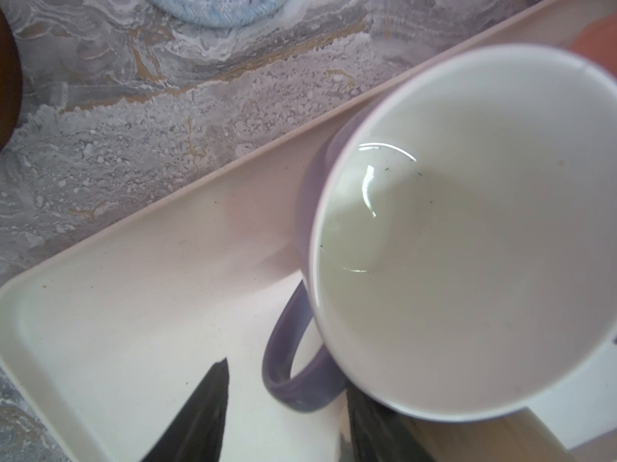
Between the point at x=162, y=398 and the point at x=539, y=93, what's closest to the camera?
The point at x=539, y=93
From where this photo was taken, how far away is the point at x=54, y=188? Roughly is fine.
13 cm
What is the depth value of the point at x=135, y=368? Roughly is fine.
15 cm
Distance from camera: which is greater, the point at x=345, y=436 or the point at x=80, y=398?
The point at x=80, y=398
